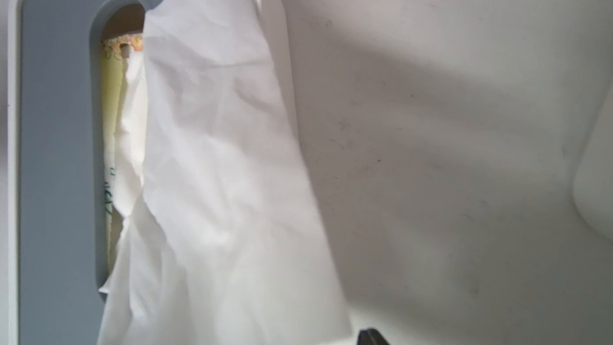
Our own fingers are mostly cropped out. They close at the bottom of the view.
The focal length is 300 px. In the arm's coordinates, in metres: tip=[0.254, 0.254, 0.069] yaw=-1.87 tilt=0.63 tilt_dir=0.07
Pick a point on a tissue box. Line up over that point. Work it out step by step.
Tissue box: pixel (53, 141)
Where the gripper would land: (302, 293)
Error right in the image ≈ -0.100 m
Error up in the image ≈ 0.066 m
Image right, in the arm's axes = (cos(yaw), sin(yaw)) = (cos(-1.87), sin(-1.87)) = (-0.295, -0.956)
Image up, in the arm's axes = (-sin(yaw), cos(yaw)) = (0.956, -0.295)
Move = error right * image right + error up * image up = -0.100 * (-0.295, -0.956) + 0.066 * (0.956, -0.295) = (0.093, 0.076) m
New position = tip + move = (0.254, 0.254) + (0.093, 0.076) = (0.347, 0.330) m
Length of the move = sqrt(0.093^2 + 0.076^2) = 0.120 m
Lined up to begin with (within 0.02 m)? 0.120 >= 0.02, so no
